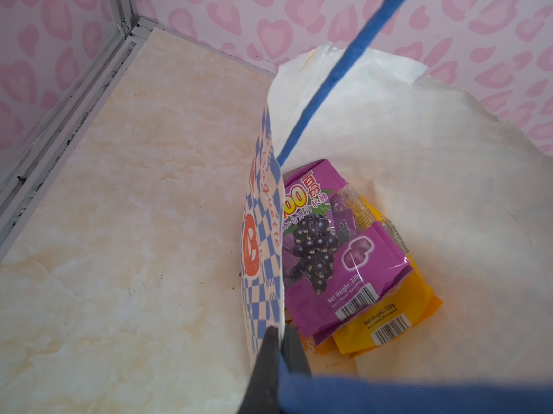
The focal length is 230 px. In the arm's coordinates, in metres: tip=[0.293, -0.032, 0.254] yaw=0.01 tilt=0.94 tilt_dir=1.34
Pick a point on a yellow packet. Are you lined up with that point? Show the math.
Yellow packet: at (391, 319)
Going straight down, the gripper lands at: (220, 327)
Offset right in the image ≈ 0.176 m
Offset up in the image ≈ 0.006 m
Image right, in the arm's axes = (cos(yaw), sin(yaw)) = (cos(0.01), sin(0.01)) = (1.000, 0.010)
Image up, in the arm's axes = (-sin(yaw), cos(yaw)) = (-0.010, 1.000)
Move = offset right · image right + offset up · image up = 0.176 · (1.000, 0.010) + 0.006 · (-0.010, 1.000) = (0.176, 0.008) m
New position = tip + move = (0.293, -0.032) + (0.176, 0.008) = (0.469, -0.024) m
Distance to move = √(0.176² + 0.008²) = 0.176 m
Lined up (within 0.02 m)? 0.176 ≥ 0.02, so no
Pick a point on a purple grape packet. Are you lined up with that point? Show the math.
Purple grape packet: at (329, 251)
Going straight down, the gripper lands at: (220, 327)
Offset right in the image ≈ 0.097 m
Offset up in the image ≈ 0.070 m
Image right, in the arm's axes = (cos(yaw), sin(yaw)) = (cos(0.01), sin(0.01)) = (1.000, 0.010)
Image up, in the arm's axes = (-sin(yaw), cos(yaw)) = (-0.010, 1.000)
Move = offset right · image right + offset up · image up = 0.097 · (1.000, 0.010) + 0.070 · (-0.010, 1.000) = (0.096, 0.071) m
New position = tip + move = (0.293, -0.032) + (0.096, 0.071) = (0.389, 0.039) m
Distance to move = √(0.096² + 0.071²) = 0.119 m
Lined up (within 0.02 m)? 0.119 ≥ 0.02, so no
